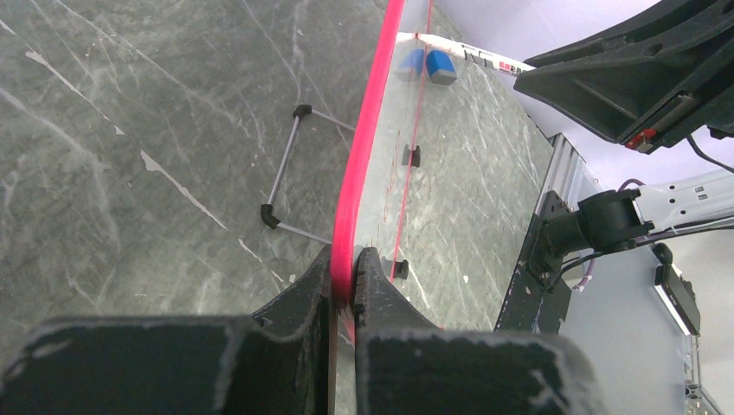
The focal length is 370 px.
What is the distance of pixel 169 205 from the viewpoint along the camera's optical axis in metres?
0.319

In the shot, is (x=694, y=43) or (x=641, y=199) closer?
(x=694, y=43)

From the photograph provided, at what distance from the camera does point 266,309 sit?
0.086 m

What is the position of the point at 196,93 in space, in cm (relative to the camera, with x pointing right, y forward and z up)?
(-16.7, 36.5, 11.5)

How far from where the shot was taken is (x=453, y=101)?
61.5 cm

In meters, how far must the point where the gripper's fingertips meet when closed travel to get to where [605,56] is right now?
0.209

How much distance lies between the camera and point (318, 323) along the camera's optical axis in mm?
76

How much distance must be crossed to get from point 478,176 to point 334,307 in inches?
21.01

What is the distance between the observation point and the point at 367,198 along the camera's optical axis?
0.126 m

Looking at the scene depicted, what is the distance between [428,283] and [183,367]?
44.4cm

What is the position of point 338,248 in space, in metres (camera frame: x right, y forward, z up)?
(-0.008, 0.111, -0.011)

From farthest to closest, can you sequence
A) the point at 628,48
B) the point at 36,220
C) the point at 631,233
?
the point at 631,233, the point at 36,220, the point at 628,48

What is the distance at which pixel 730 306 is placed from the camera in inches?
33.50

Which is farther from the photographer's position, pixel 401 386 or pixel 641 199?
pixel 641 199

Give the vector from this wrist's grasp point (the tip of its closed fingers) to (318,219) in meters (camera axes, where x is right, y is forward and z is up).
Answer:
(-0.045, 0.249, 0.008)

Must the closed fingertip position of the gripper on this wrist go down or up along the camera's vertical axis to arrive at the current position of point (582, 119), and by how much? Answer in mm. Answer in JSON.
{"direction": "up", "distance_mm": 81}

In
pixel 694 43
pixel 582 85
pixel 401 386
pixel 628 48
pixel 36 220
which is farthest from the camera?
pixel 36 220

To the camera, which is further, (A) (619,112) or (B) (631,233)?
(B) (631,233)

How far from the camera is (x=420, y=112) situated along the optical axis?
1.819ft

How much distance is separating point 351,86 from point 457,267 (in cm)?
27.6

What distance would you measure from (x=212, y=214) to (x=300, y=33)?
26.9 centimetres

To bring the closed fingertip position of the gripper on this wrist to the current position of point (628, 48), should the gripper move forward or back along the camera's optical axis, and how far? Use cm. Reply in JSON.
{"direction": "forward", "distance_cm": 7.5}

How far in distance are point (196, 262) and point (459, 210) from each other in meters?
0.355

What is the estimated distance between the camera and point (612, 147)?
0.770 metres

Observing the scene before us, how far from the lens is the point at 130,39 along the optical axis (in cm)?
34.6

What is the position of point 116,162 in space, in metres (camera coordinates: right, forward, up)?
(-0.207, 0.307, 0.040)

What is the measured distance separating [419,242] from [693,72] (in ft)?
1.026
